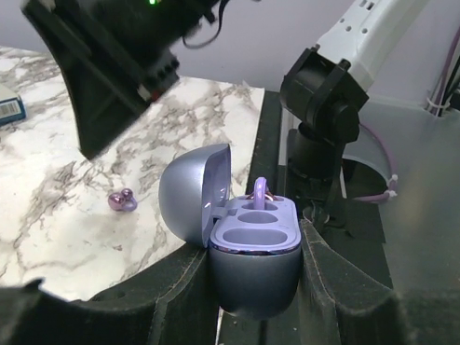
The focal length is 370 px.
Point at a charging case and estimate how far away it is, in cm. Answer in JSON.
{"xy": [255, 249], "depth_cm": 9.7}
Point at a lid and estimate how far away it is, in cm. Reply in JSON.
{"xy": [195, 183], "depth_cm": 9.7}
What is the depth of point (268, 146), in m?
0.522
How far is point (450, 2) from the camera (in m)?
0.606
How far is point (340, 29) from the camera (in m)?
0.377
